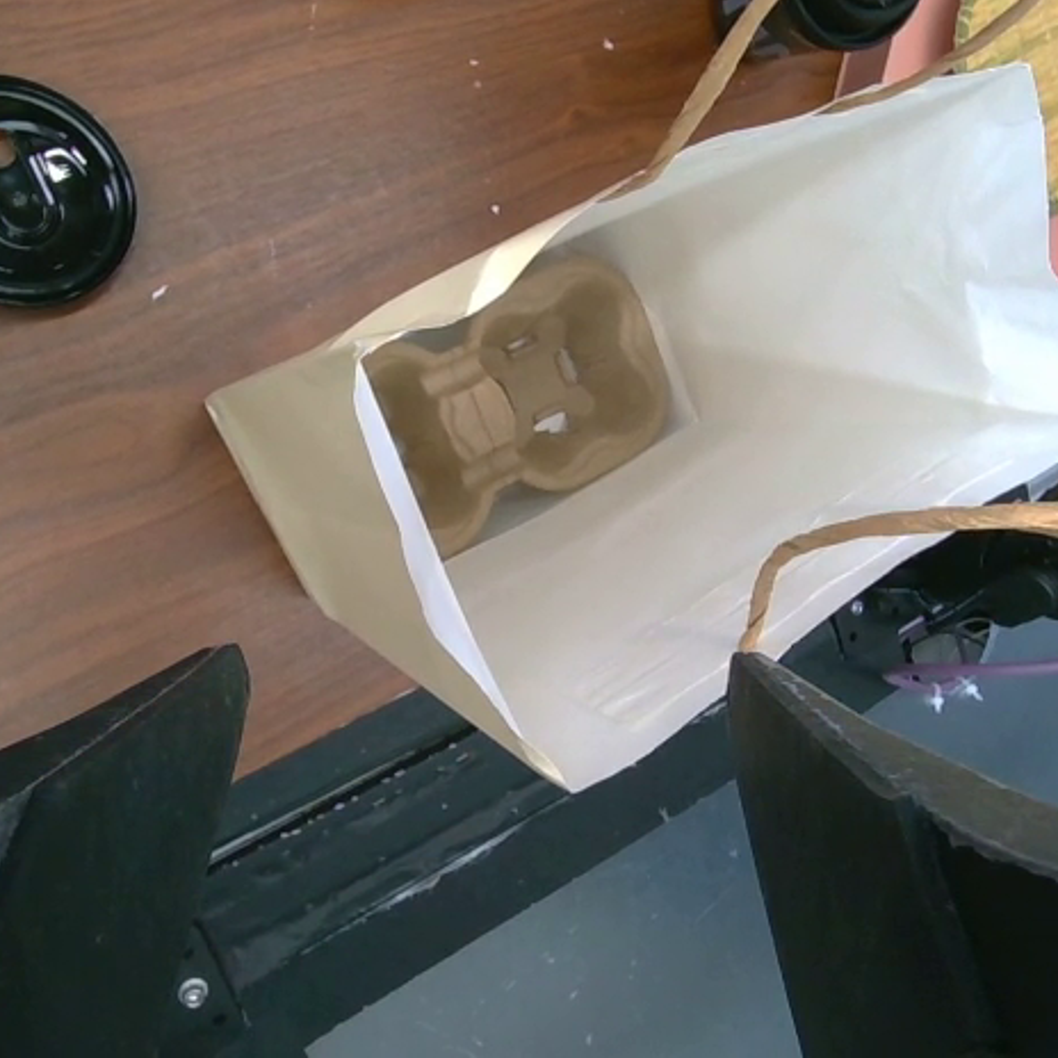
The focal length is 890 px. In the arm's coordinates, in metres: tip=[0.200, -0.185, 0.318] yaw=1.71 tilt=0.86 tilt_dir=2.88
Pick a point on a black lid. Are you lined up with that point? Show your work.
Black lid: at (7, 190)
Where the gripper would land if lowered vertically: (243, 530)
Offset right in the picture ≈ -0.095 m
Offset up in the picture ≈ 0.146 m
Picture right, in the arm's axes = (cos(yaw), sin(yaw)) = (cos(1.71), sin(1.71)) = (-0.139, 0.990)
Picture up, in the arm's axes = (-sin(yaw), cos(yaw)) = (-0.990, -0.139)
Move = offset right × picture right + offset up × picture up = -0.095 × (-0.139, 0.990) + 0.146 × (-0.990, -0.139) = (-0.131, -0.114) m
Goal = tip + move = (0.200, -0.185) + (-0.131, -0.114) = (0.069, -0.299) m
Distance to move = √((-0.131)² + (-0.114)²) = 0.174 m
Lined up (within 0.02 m)? 0.174 ≥ 0.02, so no
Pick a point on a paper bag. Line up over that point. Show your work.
Paper bag: at (840, 272)
Where the gripper would land if lowered vertically: (243, 530)
Offset right in the picture ≈ 0.184 m
Offset up in the picture ≈ 0.102 m
Picture right, in the arm's axes = (cos(yaw), sin(yaw)) = (cos(1.71), sin(1.71)) = (-0.139, 0.990)
Picture up, in the arm's axes = (-sin(yaw), cos(yaw)) = (-0.990, -0.139)
Move = offset right × picture right + offset up × picture up = 0.184 × (-0.139, 0.990) + 0.102 × (-0.990, -0.139) = (-0.127, 0.168) m
Goal = tip + move = (0.200, -0.185) + (-0.127, 0.168) = (0.073, -0.017) m
Distance to move = √((-0.127)² + 0.168²) = 0.211 m
Lined up before moving (within 0.02 m)? 0.211 ≥ 0.02, so no
